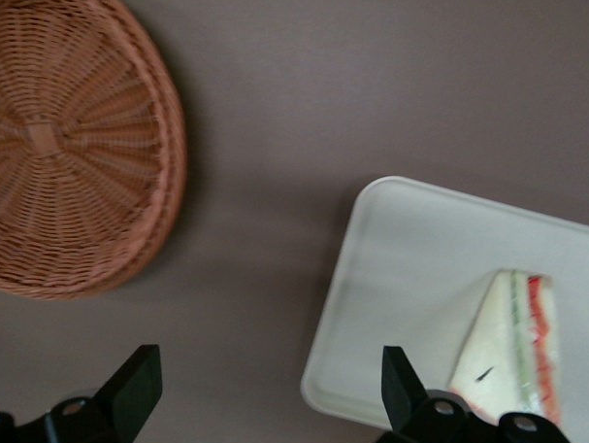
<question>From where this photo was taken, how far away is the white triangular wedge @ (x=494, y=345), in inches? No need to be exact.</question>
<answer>14</answer>
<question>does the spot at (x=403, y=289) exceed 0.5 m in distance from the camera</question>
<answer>Nope</answer>
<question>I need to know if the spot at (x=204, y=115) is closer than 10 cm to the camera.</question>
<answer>Nope</answer>
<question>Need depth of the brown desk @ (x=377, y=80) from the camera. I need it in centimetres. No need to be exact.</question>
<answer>33</answer>
